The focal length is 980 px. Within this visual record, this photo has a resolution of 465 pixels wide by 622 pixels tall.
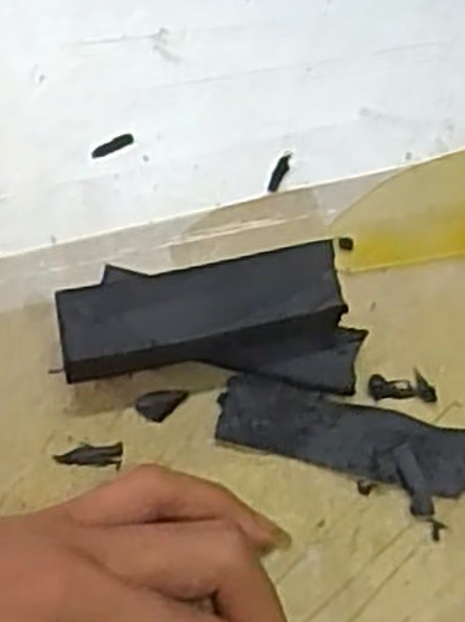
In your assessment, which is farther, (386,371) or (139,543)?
(386,371)

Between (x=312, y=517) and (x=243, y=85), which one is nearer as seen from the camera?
(x=312, y=517)

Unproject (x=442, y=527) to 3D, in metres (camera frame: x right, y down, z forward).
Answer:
(0.059, 0.061, 0.290)

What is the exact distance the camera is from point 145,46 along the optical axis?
1.189ft

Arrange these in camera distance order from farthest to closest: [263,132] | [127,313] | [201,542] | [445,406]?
[263,132]
[445,406]
[127,313]
[201,542]

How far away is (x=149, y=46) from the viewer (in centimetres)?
36.3

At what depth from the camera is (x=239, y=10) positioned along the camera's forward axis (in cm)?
37.0

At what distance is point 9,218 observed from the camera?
0.33m

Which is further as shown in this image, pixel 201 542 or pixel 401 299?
pixel 401 299

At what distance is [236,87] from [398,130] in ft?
0.20

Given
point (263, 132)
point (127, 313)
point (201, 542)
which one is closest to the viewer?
point (201, 542)

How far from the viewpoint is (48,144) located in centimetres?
33.9

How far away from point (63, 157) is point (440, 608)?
0.19m

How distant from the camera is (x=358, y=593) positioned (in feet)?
0.93

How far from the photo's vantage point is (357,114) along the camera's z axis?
356 mm

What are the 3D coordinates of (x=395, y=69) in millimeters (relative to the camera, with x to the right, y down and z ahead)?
(60, -90, 366)

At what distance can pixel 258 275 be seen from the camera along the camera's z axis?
0.28 metres

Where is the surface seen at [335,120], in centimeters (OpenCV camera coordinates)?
(3.7, -6.8, 35.4)

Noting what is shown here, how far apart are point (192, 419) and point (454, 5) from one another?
0.641ft

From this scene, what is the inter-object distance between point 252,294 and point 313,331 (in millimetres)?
31

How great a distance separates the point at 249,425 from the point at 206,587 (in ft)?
0.20

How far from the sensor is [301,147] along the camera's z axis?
1.137 ft

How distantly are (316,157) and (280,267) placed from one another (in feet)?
0.24
